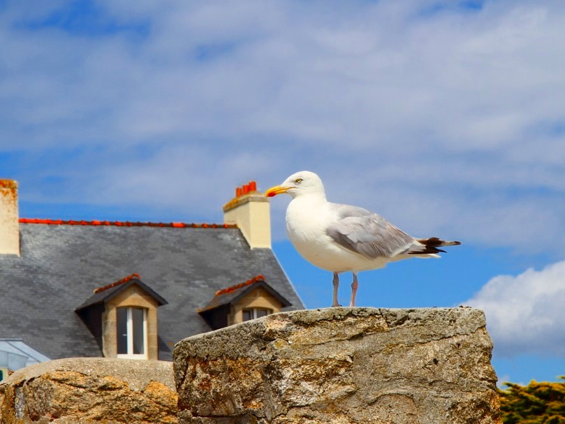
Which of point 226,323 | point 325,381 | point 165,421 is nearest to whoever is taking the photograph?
point 325,381

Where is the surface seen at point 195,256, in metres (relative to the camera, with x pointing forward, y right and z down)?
(29.61, -2.49, 1.26)

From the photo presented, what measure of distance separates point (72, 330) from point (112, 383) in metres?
18.5

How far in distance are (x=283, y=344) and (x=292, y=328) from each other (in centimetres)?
10

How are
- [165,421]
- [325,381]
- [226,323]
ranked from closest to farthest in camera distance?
[325,381], [165,421], [226,323]

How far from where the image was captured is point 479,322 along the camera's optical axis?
19.5 feet

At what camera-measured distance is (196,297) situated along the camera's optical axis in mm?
28024

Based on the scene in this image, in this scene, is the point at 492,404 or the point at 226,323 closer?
the point at 492,404

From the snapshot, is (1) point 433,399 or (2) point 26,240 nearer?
(1) point 433,399

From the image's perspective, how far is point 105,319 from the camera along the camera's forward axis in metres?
25.6

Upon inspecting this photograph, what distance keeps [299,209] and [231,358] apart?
1.06 meters

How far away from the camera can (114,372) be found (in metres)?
8.04

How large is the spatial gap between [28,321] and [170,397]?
18.4 m

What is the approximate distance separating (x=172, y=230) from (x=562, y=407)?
16352mm

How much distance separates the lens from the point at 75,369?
8023 millimetres

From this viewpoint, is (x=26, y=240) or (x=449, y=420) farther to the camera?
(x=26, y=240)

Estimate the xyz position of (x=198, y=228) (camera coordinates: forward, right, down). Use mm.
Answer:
(31000, -2504, 481)

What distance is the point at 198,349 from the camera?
6245 millimetres

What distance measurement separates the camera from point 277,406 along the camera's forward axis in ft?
18.1

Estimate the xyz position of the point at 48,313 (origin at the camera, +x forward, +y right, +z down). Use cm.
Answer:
(2617, -587, 256)

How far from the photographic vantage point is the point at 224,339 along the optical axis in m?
5.94

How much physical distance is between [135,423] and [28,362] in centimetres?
1441

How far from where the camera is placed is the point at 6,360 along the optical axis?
2112 centimetres
